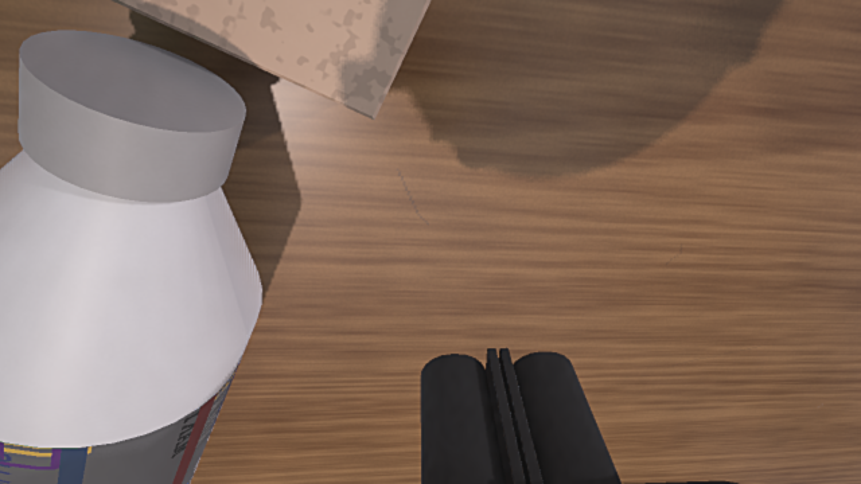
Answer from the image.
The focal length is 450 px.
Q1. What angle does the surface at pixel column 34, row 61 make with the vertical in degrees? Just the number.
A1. 0

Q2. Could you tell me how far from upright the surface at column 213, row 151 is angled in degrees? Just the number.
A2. 31

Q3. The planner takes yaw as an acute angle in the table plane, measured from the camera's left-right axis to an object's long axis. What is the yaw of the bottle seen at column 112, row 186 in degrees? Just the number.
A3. 62

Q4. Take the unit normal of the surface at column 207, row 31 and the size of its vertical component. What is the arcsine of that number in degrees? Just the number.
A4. 89

